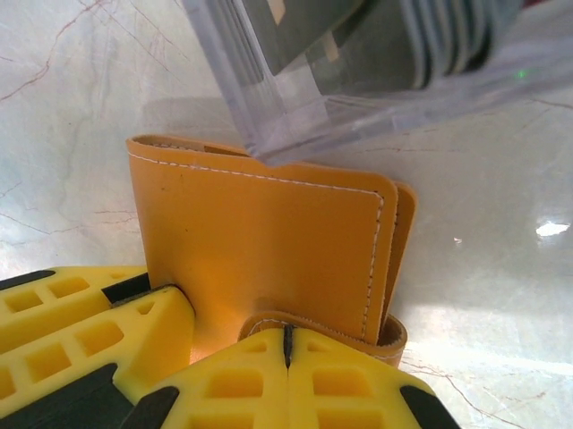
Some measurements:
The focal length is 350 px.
1. How far does the arm still need to advance before the fingertips are even with the card holder near column 268, row 241?
A. 85 mm B. 9 mm C. 40 mm D. 19 mm
B
2. Up or down from the gripper's aim in the wrist cam: how far to the card holder near column 268, row 241?
A. 27 mm down B. 27 mm up
B
